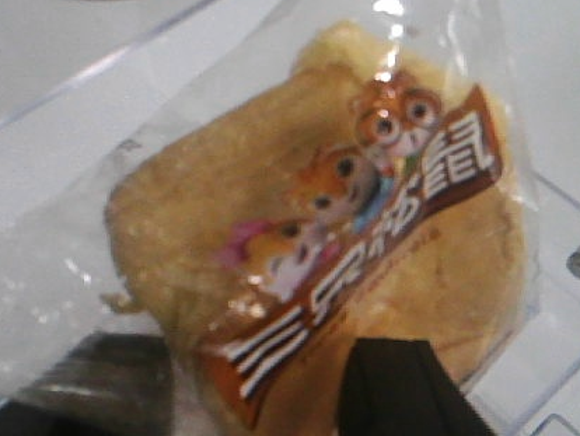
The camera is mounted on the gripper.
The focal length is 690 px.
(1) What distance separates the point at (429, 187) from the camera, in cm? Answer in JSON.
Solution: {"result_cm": 12.5}
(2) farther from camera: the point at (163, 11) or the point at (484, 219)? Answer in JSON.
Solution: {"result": "point at (163, 11)"}
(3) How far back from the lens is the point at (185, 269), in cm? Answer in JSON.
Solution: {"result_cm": 10.8}
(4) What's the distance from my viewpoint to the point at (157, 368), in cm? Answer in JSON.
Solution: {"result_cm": 10.0}
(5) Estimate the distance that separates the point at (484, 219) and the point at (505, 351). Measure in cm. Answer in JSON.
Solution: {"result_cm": 16.4}
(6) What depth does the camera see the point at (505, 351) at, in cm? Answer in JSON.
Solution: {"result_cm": 28.4}
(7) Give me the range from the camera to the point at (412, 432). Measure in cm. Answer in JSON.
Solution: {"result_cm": 8.8}
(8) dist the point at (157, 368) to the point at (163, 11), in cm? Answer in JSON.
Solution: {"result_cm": 33.5}
